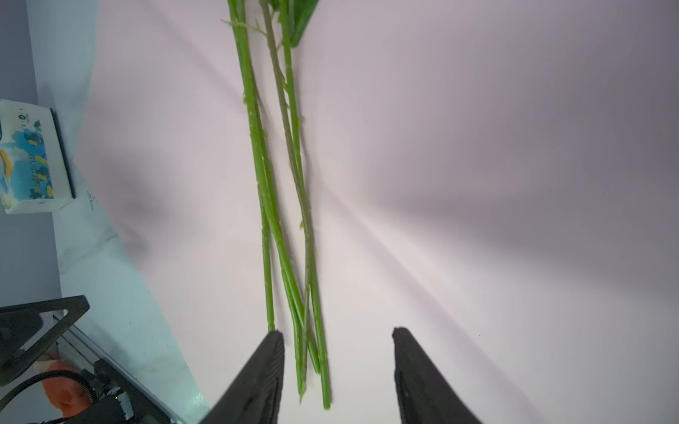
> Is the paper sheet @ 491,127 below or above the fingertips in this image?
Above
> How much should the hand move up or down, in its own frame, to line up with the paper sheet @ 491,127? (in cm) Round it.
Up 7 cm
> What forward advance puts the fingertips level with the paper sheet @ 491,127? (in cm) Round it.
7 cm
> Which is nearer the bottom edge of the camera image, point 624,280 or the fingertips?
The fingertips
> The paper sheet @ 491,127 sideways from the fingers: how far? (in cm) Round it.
Right 8 cm
